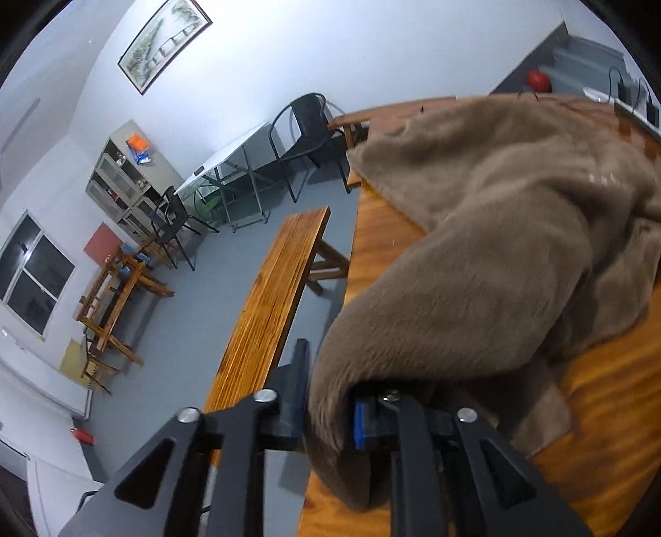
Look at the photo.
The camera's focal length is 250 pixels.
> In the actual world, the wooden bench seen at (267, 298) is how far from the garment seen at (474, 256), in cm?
78.0 cm
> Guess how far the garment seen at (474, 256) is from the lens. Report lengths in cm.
10.5 cm
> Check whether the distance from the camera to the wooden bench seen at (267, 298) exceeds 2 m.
no
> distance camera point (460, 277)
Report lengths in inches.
3.9 in
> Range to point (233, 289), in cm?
175.7 cm
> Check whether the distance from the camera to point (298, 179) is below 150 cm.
no
